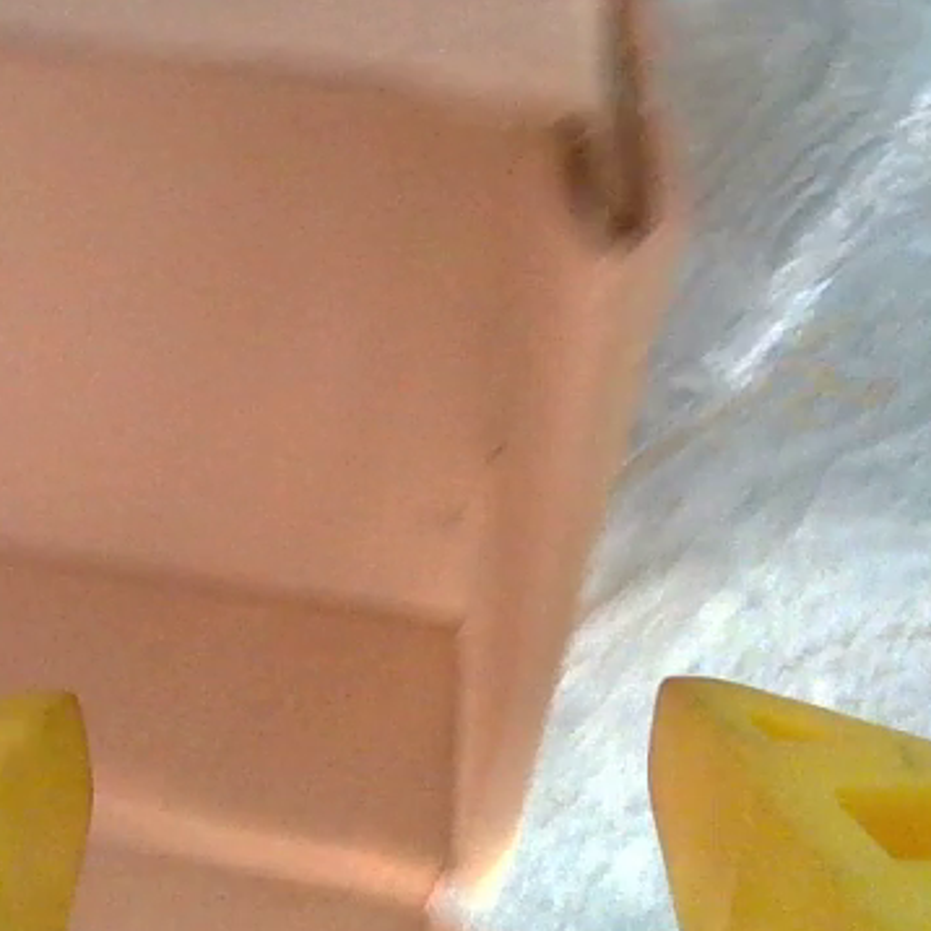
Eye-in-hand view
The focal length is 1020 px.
Distance from the fingertips to the box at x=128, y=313: two inches.
